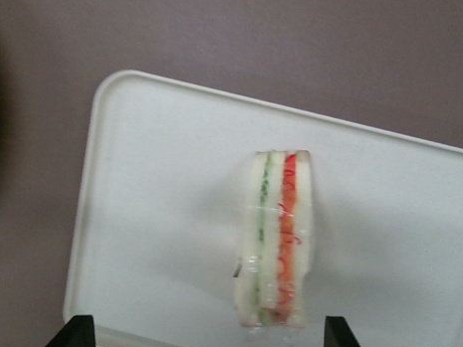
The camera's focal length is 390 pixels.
For alignment with the sandwich at [276, 241], is a rightward move of the end effector required? Return a boolean.
Answer:
True
how far away is the sandwich at [276, 241] from the camera in this shot
Answer in a sentence.
Answer:
The distance between the lens and the sandwich at [276, 241] is 28.1 cm.
